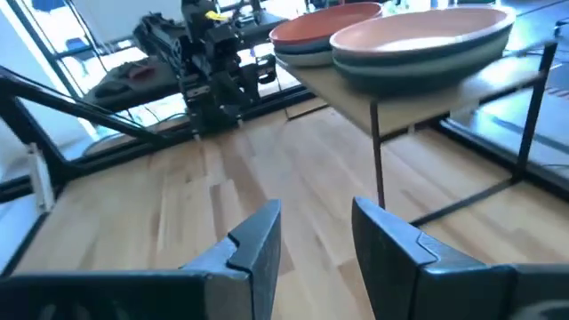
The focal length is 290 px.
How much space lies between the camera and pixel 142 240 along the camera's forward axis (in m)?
0.443

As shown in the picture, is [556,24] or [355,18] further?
[556,24]

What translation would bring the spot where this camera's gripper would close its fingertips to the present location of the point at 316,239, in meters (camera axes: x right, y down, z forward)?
(0.025, 0.083, 0.265)

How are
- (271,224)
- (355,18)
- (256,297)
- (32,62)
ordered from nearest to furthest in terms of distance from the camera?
(256,297) < (271,224) < (355,18) < (32,62)

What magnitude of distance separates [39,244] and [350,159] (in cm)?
55.2

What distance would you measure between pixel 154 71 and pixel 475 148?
3.372 ft

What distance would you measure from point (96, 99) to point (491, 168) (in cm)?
109.6

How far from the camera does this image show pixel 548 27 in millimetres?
2727

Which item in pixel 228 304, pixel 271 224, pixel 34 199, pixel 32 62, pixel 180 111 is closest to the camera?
pixel 228 304

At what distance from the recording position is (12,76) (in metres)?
0.535

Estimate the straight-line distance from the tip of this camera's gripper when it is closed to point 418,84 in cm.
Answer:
24.8

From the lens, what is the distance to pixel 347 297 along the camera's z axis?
0.303 m

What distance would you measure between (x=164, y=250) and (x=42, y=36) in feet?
10.904

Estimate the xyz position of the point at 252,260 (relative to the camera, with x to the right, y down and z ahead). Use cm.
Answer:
(-0.8, 2.1, 6.1)

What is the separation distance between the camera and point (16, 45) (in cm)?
258.8

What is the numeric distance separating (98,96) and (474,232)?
1104 millimetres

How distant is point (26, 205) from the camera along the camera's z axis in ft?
1.981

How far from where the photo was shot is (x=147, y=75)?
3.380ft

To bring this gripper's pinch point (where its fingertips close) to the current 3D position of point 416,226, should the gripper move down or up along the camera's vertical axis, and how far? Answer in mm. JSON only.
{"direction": "down", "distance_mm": 63}

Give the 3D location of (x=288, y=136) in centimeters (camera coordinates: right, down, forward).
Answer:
(-0.3, -5.2, 61.3)

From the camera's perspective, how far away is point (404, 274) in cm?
6.7

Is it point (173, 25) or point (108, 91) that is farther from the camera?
point (108, 91)

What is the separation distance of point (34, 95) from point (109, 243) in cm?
35.3

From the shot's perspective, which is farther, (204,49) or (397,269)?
(204,49)

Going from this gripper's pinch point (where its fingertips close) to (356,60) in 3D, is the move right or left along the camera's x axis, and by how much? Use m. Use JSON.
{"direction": "right", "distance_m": 0.061}

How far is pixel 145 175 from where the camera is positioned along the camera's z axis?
0.605 m

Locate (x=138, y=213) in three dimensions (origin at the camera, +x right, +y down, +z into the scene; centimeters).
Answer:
(-26.4, 9.2, 50.1)
